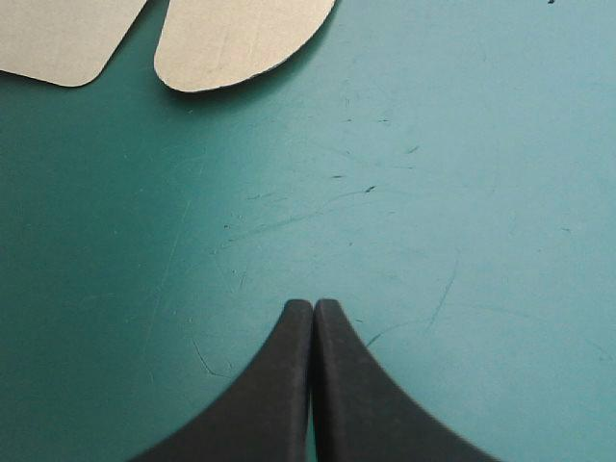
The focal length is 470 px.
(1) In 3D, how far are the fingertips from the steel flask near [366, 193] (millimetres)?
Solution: I can't find the steel flask in this picture.
(2) Find the bare teal-green cover. Give the pixel, then the depth in millimetres.
Solution: [434, 192], 254 millimeters
